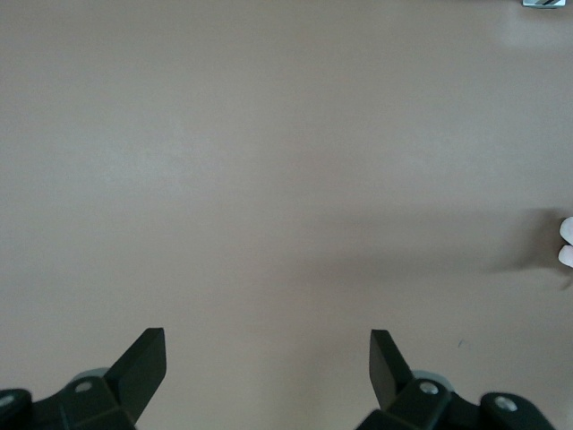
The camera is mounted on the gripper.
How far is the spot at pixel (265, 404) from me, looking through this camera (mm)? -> around 679 mm
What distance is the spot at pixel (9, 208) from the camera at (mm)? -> around 615 mm
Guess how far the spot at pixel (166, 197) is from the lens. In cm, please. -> around 63.1 cm
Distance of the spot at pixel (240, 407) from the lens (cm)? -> around 67.7 cm
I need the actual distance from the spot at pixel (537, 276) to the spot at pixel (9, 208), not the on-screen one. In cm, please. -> around 100.9 cm
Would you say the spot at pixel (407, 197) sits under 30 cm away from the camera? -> no
